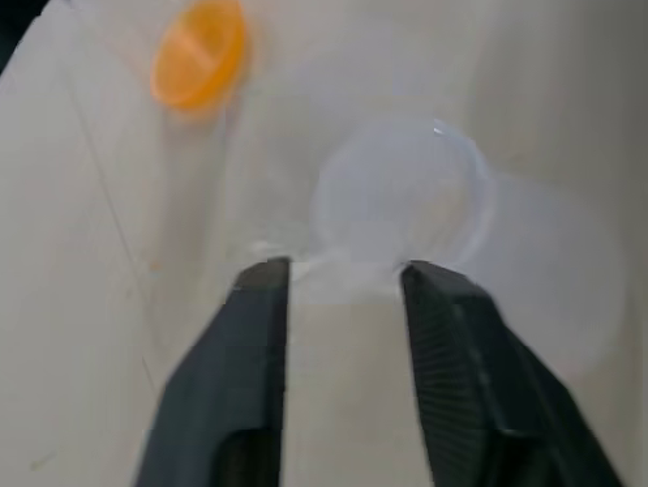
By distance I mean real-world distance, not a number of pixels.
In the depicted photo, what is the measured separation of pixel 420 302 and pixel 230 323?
0.03m

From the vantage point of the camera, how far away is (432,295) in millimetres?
81

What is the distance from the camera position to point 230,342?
6.8 cm

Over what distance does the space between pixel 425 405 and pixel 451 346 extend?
17 millimetres

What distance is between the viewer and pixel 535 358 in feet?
0.23

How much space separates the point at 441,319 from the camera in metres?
0.08

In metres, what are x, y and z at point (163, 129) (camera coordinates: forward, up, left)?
(0.407, 0.091, 0.129)

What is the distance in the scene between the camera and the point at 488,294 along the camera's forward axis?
0.08 metres

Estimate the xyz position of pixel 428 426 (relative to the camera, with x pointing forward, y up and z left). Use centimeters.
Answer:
(8.2, -2.9, -1.6)

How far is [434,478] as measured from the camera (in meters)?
0.08

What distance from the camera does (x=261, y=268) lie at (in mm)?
85

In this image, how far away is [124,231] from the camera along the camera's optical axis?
402 mm

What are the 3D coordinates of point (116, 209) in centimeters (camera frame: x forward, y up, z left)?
(42.2, 2.8, 17.3)

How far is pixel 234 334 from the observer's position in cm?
6.9
